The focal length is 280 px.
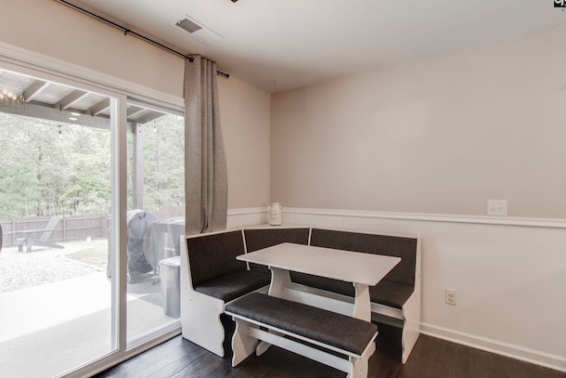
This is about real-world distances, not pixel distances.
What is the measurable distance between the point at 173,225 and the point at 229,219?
0.60 meters

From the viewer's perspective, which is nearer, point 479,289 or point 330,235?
point 479,289

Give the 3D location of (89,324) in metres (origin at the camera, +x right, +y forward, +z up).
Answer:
(-1.43, 2.04, -1.00)

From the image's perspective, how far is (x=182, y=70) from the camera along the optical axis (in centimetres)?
251

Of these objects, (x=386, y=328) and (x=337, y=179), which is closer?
(x=386, y=328)

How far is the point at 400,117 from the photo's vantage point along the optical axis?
2.62m

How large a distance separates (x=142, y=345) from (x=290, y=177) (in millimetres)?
2172

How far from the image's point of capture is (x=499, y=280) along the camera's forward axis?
2.17m

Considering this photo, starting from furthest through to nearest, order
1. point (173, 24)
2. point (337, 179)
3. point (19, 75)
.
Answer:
point (337, 179) > point (173, 24) > point (19, 75)

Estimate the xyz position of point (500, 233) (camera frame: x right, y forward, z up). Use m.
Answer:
(1.72, 2.16, -0.35)

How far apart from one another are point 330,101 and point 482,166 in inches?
61.4

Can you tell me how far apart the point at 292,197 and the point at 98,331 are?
7.18 ft

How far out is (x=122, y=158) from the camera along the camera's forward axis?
6.90ft

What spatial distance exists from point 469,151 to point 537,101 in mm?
547

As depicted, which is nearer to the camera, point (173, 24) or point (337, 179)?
point (173, 24)

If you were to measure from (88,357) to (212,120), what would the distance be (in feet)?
6.83

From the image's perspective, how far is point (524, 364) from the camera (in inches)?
78.9

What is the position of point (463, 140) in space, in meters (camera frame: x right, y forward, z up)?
(1.53, 2.32, 0.41)

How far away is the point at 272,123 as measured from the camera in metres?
3.51

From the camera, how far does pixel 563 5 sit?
1802mm

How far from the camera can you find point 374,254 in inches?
90.5

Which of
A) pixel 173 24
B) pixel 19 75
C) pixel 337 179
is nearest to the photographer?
pixel 19 75

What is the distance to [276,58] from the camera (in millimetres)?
2558
